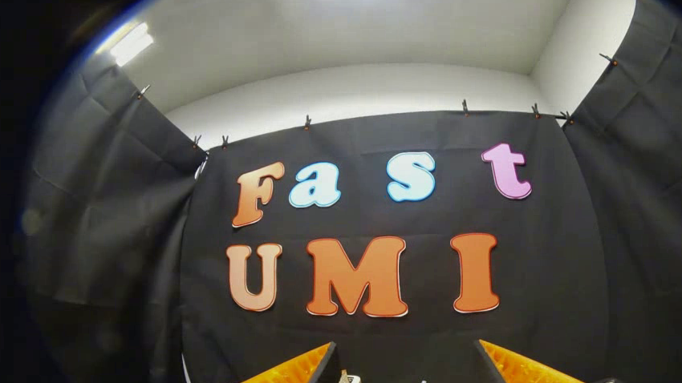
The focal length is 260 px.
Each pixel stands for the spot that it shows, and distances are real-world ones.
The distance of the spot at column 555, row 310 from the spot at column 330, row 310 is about 29.6 in.
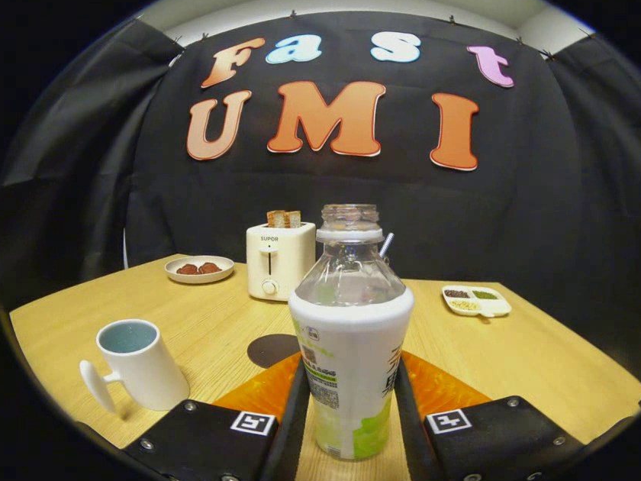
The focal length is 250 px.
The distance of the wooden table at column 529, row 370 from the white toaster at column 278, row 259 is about 18.4 in.
